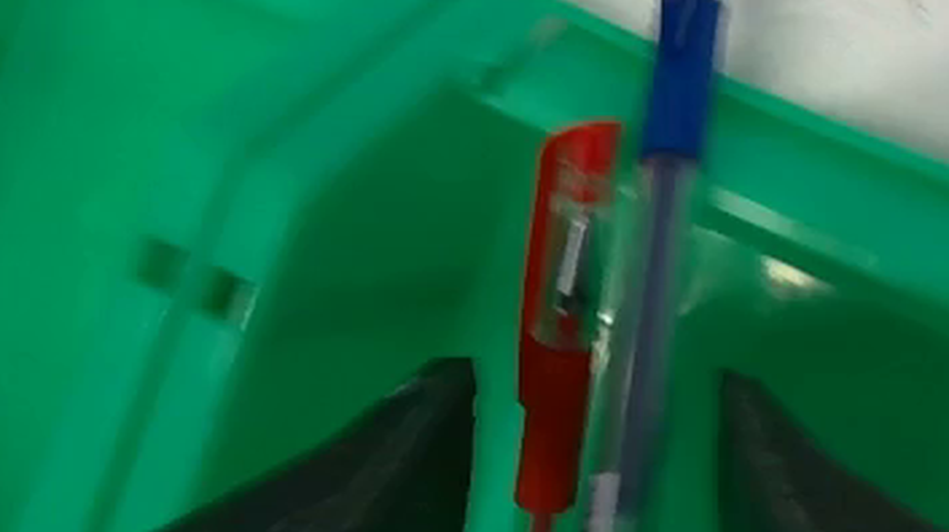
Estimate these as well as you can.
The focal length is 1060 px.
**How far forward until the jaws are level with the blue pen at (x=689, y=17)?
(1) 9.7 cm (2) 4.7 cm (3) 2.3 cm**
2

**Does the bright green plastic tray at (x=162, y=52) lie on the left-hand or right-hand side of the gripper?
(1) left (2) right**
1

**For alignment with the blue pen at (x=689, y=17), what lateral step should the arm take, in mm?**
right 14 mm

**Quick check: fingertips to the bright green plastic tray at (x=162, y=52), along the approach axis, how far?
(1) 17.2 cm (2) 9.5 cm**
2

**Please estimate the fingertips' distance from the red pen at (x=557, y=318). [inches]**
0.5 in

